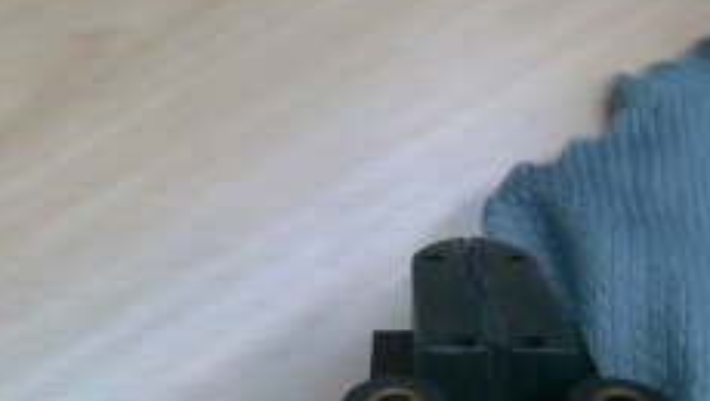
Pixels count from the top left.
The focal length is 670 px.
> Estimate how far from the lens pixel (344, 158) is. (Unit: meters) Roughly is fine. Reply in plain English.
From the viewpoint of this photo, pixel (344, 158) is 0.16 meters away.
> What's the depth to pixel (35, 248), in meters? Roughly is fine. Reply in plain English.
Pixel (35, 248) appears at a camera distance of 0.15 meters.
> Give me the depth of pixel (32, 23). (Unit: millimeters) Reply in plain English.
Along the camera's viewing axis, pixel (32, 23) is 176 millimeters out.
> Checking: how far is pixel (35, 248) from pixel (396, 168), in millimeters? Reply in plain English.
The direct distance between pixel (35, 248) and pixel (396, 168) works out to 80 millimeters.
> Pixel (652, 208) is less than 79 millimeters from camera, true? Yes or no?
No
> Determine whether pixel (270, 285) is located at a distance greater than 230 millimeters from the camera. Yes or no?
No
